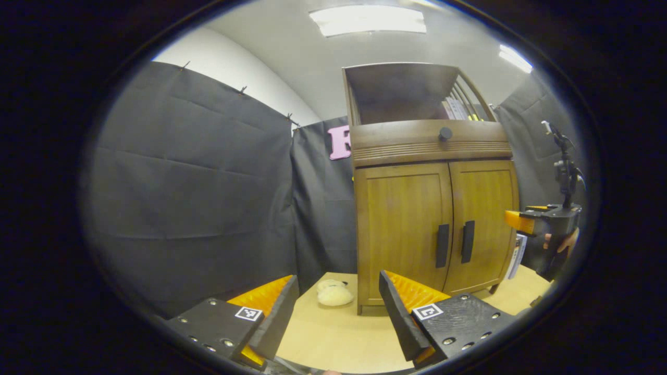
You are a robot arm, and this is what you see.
Distance from the spot at pixel column 357, row 148 to the cabinet at column 432, row 208? Give it in mm.
346 millimeters
Distance from the spot at pixel column 355, row 307 to the spot at pixel column 384, row 152? Give it in mm.
750 millimeters
Distance from the spot at pixel column 411, row 294 to the spot at pixel column 386, row 111? Give it in mm.
1044 millimeters
Distance from the spot at pixel column 415, row 195 to the spot at pixel column 368, row 270? Give it in mm.
334 millimeters
distance from camera to the spot at pixel column 415, row 195? Give it in mm.
494 millimeters
quick check: the spot at pixel column 355, row 307 or the cabinet at column 432, row 208 closer to cam?
the cabinet at column 432, row 208
